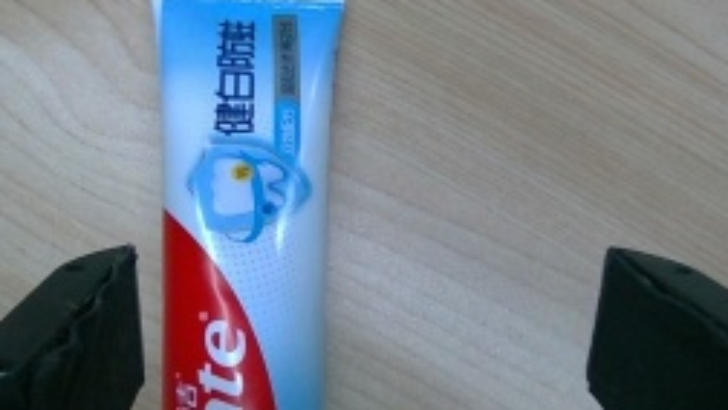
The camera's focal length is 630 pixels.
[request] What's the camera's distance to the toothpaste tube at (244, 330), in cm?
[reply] 14.7 cm
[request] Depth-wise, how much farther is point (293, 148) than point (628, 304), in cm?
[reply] 7.9 cm
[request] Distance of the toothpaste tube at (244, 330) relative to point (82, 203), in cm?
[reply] 7.1 cm
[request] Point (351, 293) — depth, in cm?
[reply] 18.2 cm
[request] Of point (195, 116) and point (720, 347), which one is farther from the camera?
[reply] point (195, 116)
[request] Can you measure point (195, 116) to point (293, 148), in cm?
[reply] 2.8 cm
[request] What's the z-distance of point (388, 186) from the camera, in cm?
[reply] 19.2 cm
